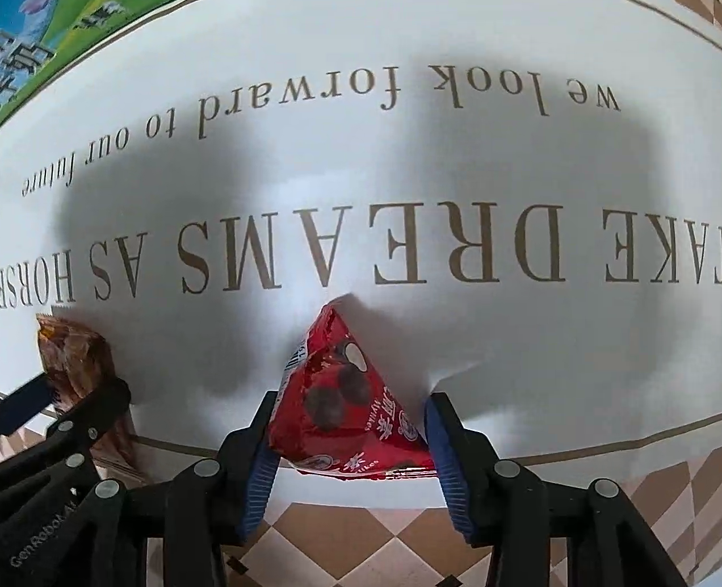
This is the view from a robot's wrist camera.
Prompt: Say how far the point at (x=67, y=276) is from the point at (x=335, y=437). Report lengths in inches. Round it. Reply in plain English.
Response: The vector from the point at (x=67, y=276) to the point at (x=335, y=437) has a length of 7 inches.

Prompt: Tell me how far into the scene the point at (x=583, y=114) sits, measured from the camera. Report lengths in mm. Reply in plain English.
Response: The point at (x=583, y=114) is at a depth of 113 millimeters.

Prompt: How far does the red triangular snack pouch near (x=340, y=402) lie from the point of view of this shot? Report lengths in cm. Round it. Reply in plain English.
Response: From the viewpoint of this photo, the red triangular snack pouch near (x=340, y=402) is 9 centimeters away.

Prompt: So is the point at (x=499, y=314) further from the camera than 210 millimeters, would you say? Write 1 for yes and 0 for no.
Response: 0

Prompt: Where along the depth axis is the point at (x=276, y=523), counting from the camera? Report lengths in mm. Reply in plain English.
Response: The range from the camera to the point at (x=276, y=523) is 151 millimeters.

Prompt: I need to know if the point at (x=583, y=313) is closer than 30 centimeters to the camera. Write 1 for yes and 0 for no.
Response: 1

